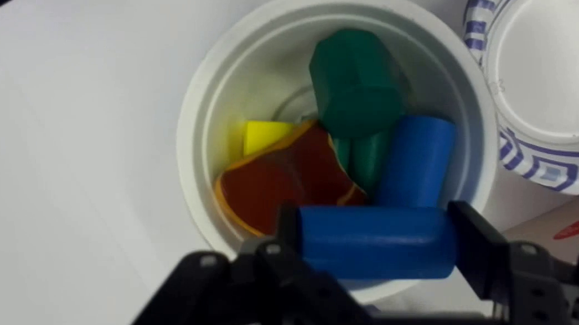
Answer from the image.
Where in the image can you see a white bowl?
=> x=192, y=137
Locate the yellow block with one point.
=> x=265, y=135
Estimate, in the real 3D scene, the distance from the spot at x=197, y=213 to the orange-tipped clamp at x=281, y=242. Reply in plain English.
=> I don't see an orange-tipped clamp.
What's the camera's distance to the spot at x=318, y=215? Reply in plain English.
=> Around 0.156 metres.
